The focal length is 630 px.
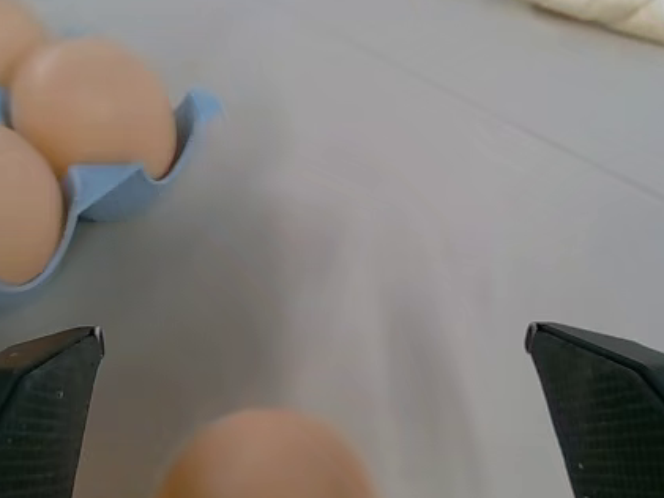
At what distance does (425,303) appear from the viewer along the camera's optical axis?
0.585 feet

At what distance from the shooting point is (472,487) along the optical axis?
135 mm

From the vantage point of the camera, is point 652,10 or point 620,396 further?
point 652,10

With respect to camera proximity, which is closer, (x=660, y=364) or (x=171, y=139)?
(x=660, y=364)

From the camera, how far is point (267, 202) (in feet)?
0.67

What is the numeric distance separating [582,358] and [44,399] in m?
0.07

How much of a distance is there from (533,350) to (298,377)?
6.7 cm

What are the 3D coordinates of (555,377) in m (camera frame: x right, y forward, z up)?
(0.035, 0.098, -0.020)

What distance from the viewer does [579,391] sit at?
9.0cm

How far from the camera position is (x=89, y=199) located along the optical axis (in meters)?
0.15

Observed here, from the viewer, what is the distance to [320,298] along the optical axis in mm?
177

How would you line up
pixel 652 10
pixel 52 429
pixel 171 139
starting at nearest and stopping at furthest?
pixel 52 429 → pixel 171 139 → pixel 652 10

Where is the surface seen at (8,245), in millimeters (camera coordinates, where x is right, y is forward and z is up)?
(-74, 136, 1)

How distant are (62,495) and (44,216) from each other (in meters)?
0.08

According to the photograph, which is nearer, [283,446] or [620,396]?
[620,396]

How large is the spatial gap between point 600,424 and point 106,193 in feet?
0.42

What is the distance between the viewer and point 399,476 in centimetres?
13.6

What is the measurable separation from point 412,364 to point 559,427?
0.221ft

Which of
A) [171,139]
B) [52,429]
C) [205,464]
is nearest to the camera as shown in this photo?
[52,429]

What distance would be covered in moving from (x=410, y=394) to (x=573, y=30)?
0.25m

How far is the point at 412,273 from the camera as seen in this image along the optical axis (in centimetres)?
18.7

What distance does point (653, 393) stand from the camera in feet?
0.24

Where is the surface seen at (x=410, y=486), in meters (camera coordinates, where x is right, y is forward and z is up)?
(0.017, 0.135, -0.052)
